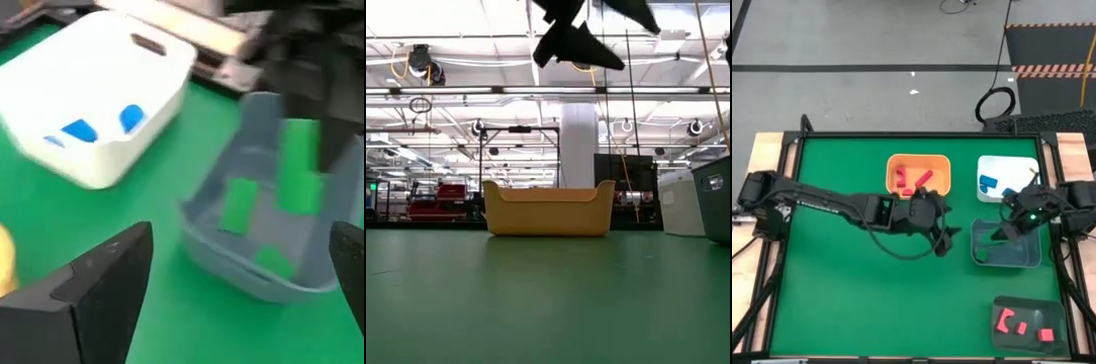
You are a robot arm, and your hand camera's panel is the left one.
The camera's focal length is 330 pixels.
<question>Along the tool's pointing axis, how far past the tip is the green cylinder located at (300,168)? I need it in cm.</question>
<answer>About 10.8 centimeters</answer>
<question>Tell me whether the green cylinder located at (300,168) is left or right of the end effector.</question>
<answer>Right</answer>
